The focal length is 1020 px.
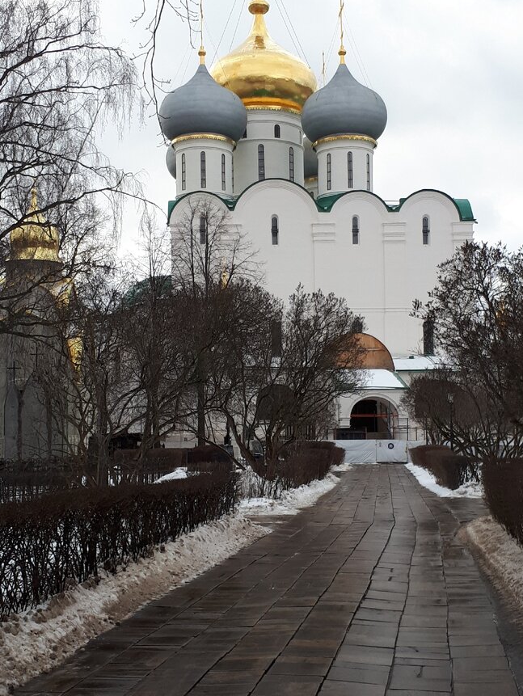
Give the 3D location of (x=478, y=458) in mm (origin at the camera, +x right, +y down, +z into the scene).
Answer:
(4899, 2504, 23015)

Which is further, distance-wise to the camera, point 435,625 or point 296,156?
point 296,156

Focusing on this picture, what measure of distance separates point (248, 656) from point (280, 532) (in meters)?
7.92

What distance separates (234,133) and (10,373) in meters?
25.6

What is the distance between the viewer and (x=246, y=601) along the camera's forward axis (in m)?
8.50

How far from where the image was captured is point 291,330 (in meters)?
26.1

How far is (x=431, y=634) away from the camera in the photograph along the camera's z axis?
23.8ft

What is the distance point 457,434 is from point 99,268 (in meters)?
13.5

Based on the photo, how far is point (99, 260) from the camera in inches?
681

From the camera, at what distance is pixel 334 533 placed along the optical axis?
14.1 meters

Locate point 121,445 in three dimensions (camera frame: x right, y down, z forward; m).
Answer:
(-5.27, 3.69, 38.72)

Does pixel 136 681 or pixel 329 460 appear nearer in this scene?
pixel 136 681

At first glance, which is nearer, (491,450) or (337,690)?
(337,690)

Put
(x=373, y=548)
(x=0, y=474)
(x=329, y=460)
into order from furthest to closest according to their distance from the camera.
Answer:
(x=329, y=460) → (x=0, y=474) → (x=373, y=548)

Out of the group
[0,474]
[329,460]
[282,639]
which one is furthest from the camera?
[329,460]

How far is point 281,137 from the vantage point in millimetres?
57238

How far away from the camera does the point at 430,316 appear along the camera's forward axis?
17.6 metres

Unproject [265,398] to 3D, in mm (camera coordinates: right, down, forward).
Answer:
(96, 1167, 23843)

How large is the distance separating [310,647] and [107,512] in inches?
94.6

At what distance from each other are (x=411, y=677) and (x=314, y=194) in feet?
179

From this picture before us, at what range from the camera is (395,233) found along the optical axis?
55.6m

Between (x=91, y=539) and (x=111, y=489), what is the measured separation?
1.17 meters

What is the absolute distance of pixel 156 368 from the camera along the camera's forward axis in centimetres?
1554
